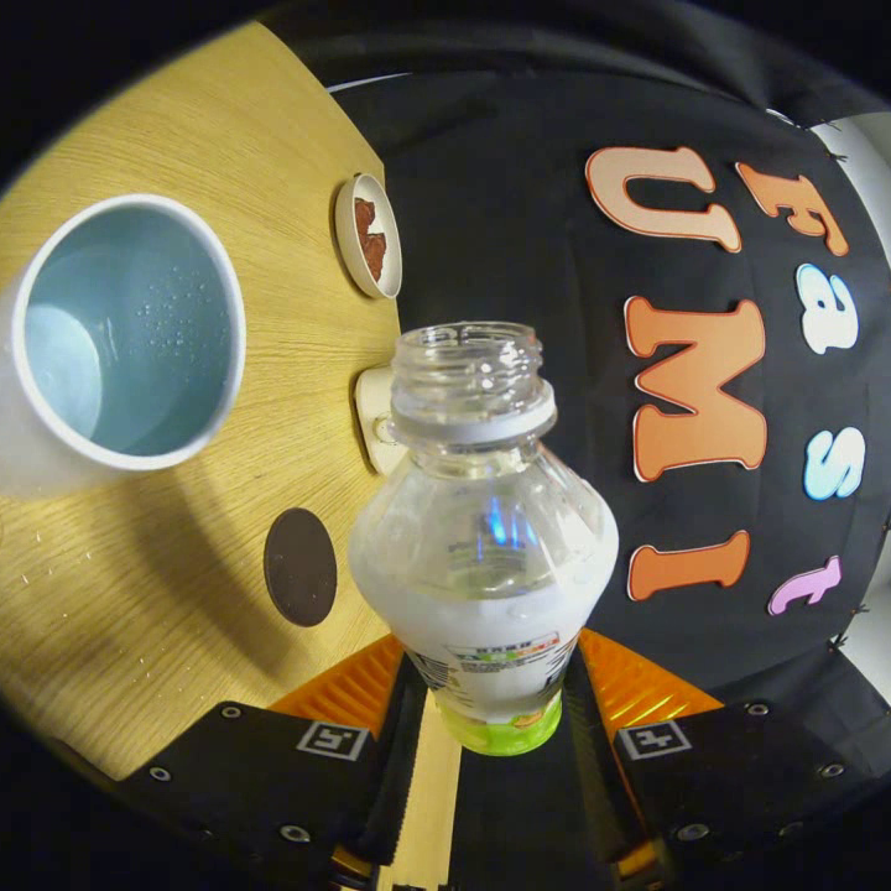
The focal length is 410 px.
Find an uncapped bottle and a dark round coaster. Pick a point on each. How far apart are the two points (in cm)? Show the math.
Uncapped bottle: pixel (483, 532), depth ≈ 7.9 cm
Dark round coaster: pixel (300, 568), depth ≈ 29.2 cm
Offset across the image ≈ 17.8 cm
Depth offset = 29.2 - 7.9 = 21.3 cm
Total distance = √(offset across the image² + depth offset²) = √(17.8² + 21.3²) = 27.8 cm
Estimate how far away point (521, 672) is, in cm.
9.0
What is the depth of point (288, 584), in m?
0.273
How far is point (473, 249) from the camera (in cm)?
61.2
